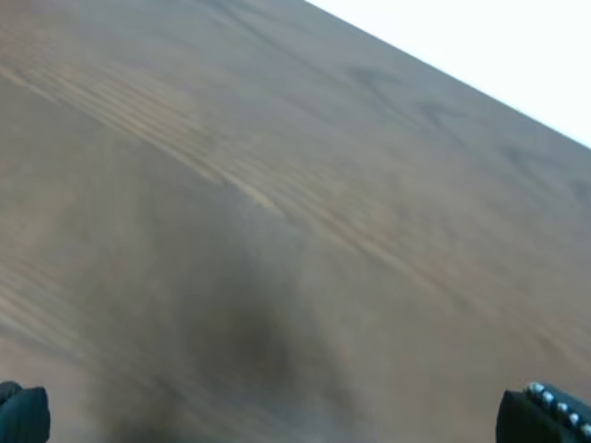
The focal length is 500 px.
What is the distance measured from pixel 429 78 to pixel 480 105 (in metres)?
0.073

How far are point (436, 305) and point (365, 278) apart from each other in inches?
2.60

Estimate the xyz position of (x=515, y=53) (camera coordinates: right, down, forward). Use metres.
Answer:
(0.265, -0.202, 0.610)

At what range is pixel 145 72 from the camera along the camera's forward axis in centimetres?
47.0

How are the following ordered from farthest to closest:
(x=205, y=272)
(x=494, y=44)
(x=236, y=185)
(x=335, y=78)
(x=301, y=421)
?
(x=494, y=44)
(x=335, y=78)
(x=236, y=185)
(x=205, y=272)
(x=301, y=421)

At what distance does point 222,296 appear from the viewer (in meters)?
0.356

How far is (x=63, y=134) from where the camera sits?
0.394m

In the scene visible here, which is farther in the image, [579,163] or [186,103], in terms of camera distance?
[579,163]

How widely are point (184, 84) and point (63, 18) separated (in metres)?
0.136

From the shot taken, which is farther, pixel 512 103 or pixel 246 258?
pixel 512 103

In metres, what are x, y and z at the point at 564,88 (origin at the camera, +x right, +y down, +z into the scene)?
(0.329, -0.162, 0.618)

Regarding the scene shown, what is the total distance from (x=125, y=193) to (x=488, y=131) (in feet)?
1.412

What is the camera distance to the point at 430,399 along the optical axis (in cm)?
36.1

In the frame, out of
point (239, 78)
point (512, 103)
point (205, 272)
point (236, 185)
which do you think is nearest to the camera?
point (205, 272)

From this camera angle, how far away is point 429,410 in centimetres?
35.6

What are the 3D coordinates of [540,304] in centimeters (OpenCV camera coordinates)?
(22.3, 7.6, 45.5)

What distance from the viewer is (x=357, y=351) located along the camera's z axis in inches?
14.39

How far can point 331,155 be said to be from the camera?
484 mm

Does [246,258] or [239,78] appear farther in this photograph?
[239,78]

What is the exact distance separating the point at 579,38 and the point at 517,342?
1.227ft

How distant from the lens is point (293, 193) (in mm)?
438

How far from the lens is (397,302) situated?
15.88 inches

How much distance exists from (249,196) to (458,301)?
0.654 ft
